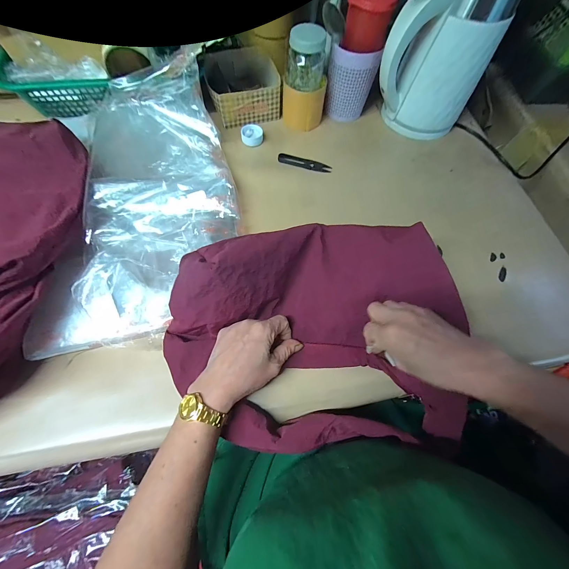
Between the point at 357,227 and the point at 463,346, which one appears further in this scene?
the point at 357,227

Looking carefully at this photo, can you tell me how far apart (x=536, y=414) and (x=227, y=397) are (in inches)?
11.33

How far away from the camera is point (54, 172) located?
0.347 meters

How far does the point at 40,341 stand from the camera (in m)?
0.319

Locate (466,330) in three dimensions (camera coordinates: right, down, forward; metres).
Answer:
(0.227, 0.058, 0.312)

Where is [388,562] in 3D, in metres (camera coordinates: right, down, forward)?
(0.060, 0.160, 0.144)

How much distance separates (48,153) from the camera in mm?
354

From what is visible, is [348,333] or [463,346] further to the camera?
[348,333]

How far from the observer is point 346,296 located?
0.333 metres

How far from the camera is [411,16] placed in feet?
1.223

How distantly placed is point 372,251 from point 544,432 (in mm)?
240

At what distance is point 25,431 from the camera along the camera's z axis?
1.020 feet

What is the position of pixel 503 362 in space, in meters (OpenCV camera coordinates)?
(0.202, 0.072, 0.230)

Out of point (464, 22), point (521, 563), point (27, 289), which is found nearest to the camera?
point (521, 563)

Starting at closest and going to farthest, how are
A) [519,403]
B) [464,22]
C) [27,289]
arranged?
[519,403]
[27,289]
[464,22]

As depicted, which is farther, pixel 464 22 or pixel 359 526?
pixel 464 22

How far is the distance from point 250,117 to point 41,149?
347 millimetres

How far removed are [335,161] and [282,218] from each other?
0.172m

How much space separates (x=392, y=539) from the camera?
0.156 m

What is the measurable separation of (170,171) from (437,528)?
0.524 metres

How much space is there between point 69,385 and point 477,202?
69.8cm

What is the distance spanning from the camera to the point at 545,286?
0.393 meters

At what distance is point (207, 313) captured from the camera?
0.958 ft
